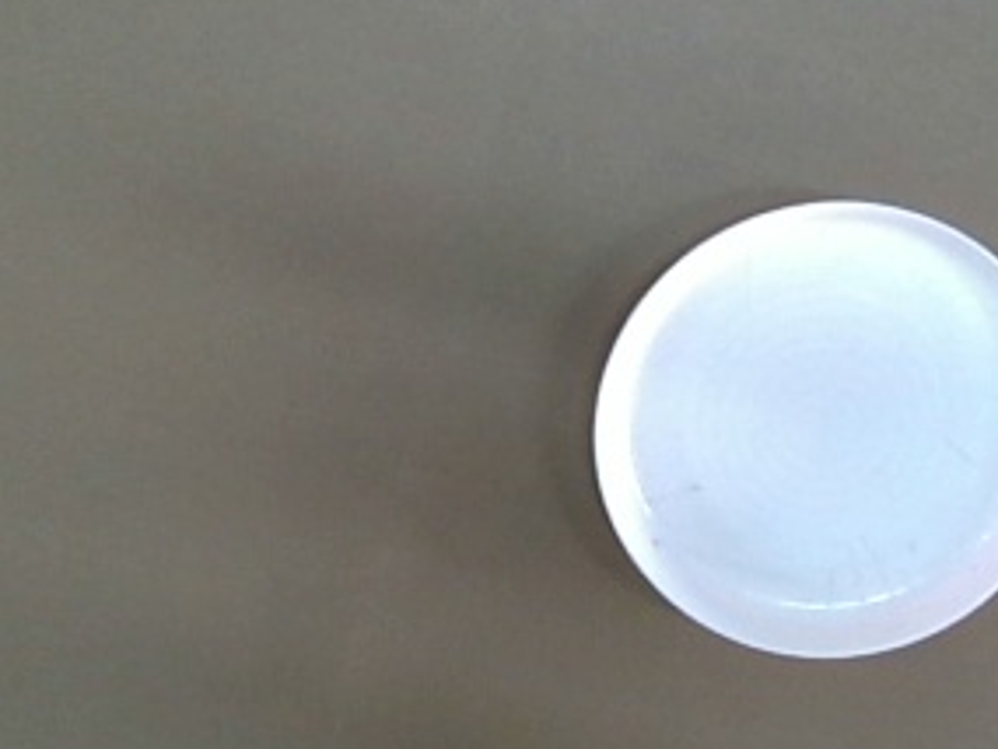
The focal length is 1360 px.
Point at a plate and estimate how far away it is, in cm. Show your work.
Position in the image: (831, 400)
Opposite edges: (833, 204), (833, 656)
Size in the image = 656 − 204 = 452 px
Actual size ≈ 18.3 cm
Distance from the camera = focal length × actual size / size in the image = 1360 × 18.3 / 452 = 55.1 cm
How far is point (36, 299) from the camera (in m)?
0.542
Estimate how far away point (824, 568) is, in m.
0.552
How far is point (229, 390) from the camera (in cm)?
54.7
